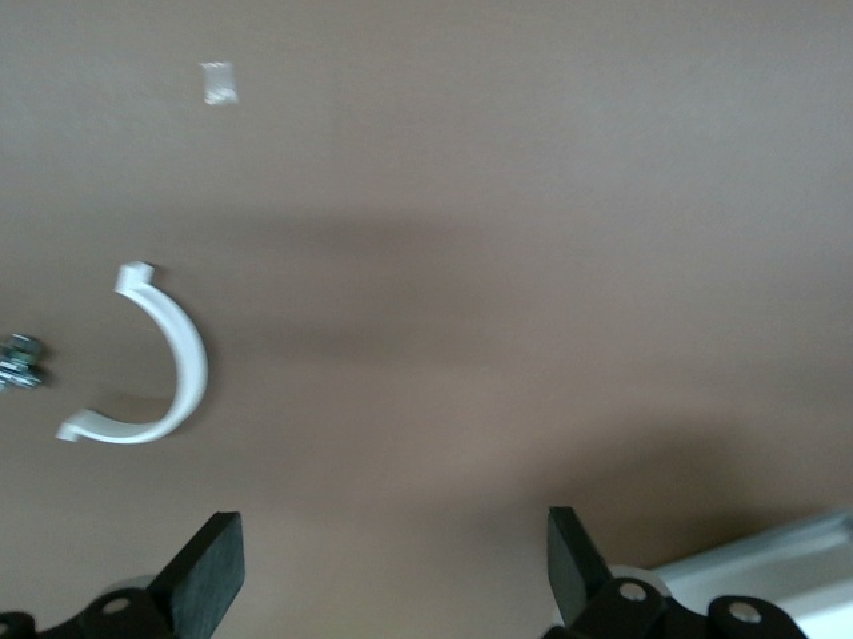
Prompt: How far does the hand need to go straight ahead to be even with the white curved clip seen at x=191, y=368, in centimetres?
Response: The white curved clip seen at x=191, y=368 is 30.4 centimetres ahead.

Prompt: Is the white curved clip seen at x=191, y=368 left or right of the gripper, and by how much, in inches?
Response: Roughly 8.2 inches to the left for the white curved clip seen at x=191, y=368.

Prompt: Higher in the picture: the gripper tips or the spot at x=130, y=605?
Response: The gripper tips are higher in the picture.

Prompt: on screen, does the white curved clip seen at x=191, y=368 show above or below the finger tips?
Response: In the photo, the white curved clip seen at x=191, y=368 is above the finger tips.

